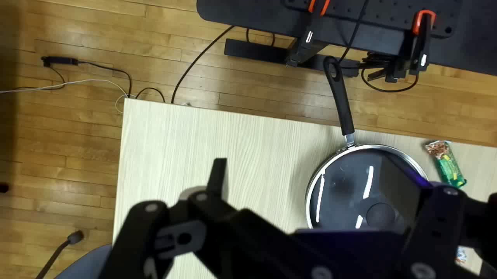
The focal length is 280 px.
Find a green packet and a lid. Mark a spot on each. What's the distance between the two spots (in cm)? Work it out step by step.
Green packet: at (439, 147), depth ≈ 65.6 cm
Lid: at (365, 195), depth ≈ 67.5 cm
Offset across the image ≈ 19.8 cm
Depth offset = 67.5 - 65.6 = 1.9 cm
Distance = √(offset across the image² + depth offset²) = √(19.8² + 1.9²) = 19.9 cm
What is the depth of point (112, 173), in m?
1.384
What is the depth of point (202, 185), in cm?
66.4
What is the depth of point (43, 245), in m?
1.413
